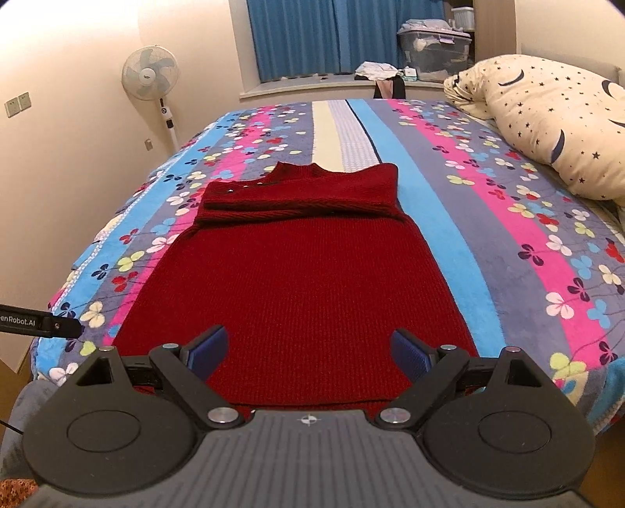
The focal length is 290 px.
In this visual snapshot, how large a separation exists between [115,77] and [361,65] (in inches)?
77.08

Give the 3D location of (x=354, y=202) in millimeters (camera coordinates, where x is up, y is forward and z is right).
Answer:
(116, 561, 88)

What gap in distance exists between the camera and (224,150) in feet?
3.414

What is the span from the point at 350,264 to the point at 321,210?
15.7 centimetres

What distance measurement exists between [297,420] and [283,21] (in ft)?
9.825

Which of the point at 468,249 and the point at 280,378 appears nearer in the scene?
the point at 280,378

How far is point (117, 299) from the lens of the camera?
47.0cm

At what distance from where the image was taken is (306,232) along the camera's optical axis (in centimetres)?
54.7

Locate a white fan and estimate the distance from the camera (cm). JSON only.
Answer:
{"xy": [150, 78], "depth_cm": 153.0}

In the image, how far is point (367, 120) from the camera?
1.186 metres

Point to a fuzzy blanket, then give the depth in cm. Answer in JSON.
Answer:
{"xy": [488, 235], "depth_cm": 51.1}

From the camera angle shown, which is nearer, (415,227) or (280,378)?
(280,378)

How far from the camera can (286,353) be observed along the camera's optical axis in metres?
0.359

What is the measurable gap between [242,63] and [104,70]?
1.100 m

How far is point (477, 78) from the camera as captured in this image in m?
1.076

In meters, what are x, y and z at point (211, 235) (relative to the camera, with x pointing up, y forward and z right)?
(0.053, 0.573, -0.200)

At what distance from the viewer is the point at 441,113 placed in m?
1.270

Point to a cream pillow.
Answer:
(547, 125)

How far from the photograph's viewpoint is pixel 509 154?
0.859m

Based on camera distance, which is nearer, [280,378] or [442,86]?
[280,378]
